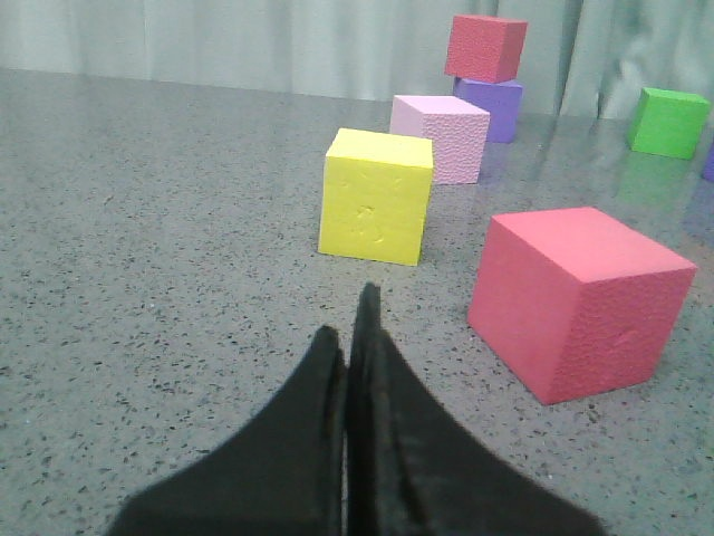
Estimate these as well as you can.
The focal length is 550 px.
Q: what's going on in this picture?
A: several colourful blocks are spread over a speckled grey surface, with a dark gripper at the bottom and a pale curtain behind.
Q: Tell me how far it is between the spot at (642, 343) and the yellow cube @ (374, 194). Measure in cm. Just the number.
A: 15
Q: Estimate the true distance between the spot at (403, 252) and the spot at (684, 281). Measure in cm. Just the number.
A: 14
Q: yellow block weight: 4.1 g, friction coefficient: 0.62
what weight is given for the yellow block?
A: 4.1 g
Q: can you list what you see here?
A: coloured blocks, speckled tabletop, pale curtain, dark gripper
Q: Give the depth of the yellow cube @ (374, 194) relative to the camera. Measure in cm. Just the number.
A: 31
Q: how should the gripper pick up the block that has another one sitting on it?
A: take the top block off first, then grip the lower one by two opposite sides.
